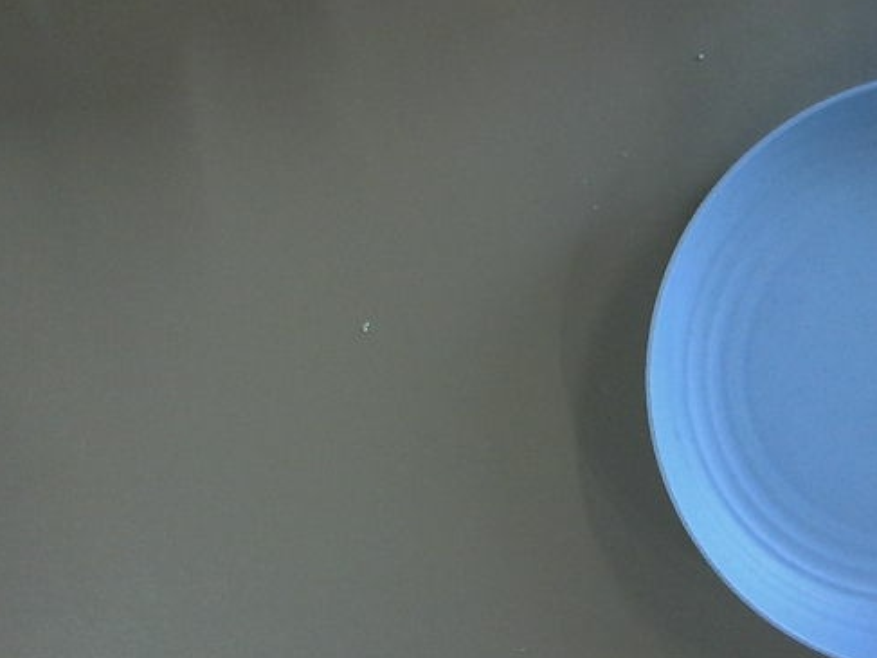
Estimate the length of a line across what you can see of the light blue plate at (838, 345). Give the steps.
Real size ≈ 20.8 cm
Edges: (837, 96), (837, 657)
Size in pixels = 657 - 96 = 561 px
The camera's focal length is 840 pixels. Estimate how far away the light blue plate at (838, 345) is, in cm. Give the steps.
Distance from the camera = focal length * real size / size in pixels = 840 * 20.8 / 561 = 31.1 cm
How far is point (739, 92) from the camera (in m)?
0.339
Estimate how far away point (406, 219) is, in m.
0.341
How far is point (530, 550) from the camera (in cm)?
34.3
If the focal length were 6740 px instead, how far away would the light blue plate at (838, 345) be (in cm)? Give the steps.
Distance from the camera = focal length * real size / size in pixels = 6740 * 20.8 / 561 = 249.9 cm
